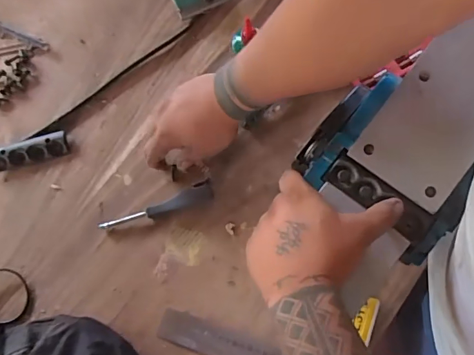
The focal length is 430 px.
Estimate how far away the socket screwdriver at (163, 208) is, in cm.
56.6
